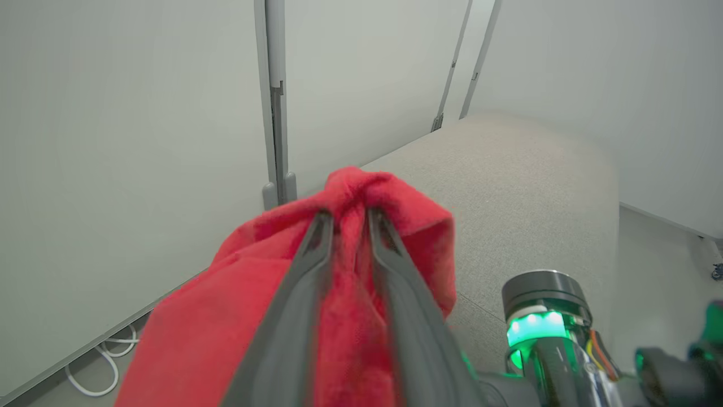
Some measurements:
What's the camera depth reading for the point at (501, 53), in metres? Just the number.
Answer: 1.253
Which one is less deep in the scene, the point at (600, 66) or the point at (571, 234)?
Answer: point at (571, 234)
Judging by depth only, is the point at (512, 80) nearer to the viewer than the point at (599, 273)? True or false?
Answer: False.
